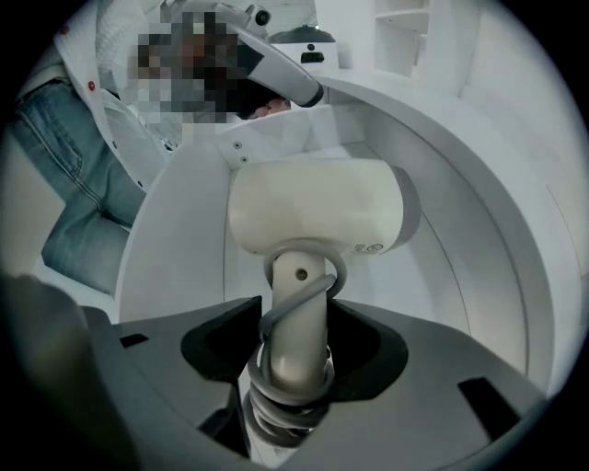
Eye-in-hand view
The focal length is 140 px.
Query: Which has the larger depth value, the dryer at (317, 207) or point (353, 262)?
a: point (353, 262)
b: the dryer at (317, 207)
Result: a
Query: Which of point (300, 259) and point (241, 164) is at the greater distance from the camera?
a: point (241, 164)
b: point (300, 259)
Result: a
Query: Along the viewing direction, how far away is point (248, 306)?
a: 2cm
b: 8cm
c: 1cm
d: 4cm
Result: b
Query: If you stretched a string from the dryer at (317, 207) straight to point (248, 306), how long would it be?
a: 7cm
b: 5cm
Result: a
